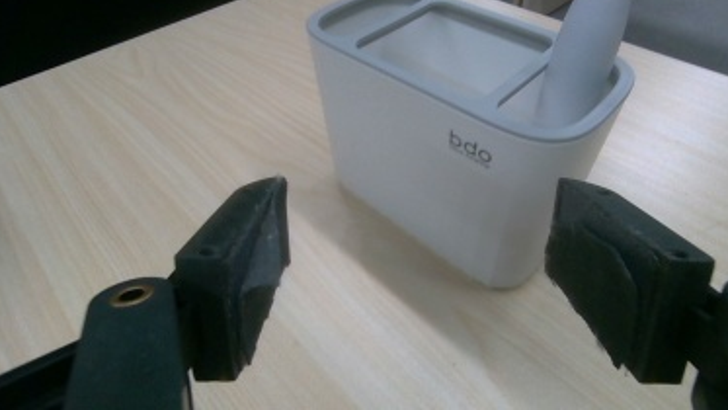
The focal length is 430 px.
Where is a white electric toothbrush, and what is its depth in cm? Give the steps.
Location: (586, 47)
Edges: (563, 25), (619, 41)
Size in pixels = sqrt((619 - 563)**2 + (41 - 25)**2) = 58 px
Real size ~ 2.1 cm
Distance from the camera = focal length * real size / size in pixels = 430 * 2.1 / 58 = 15.6 cm
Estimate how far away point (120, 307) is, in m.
0.06
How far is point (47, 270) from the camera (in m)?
0.25
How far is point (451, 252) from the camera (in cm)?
23.3
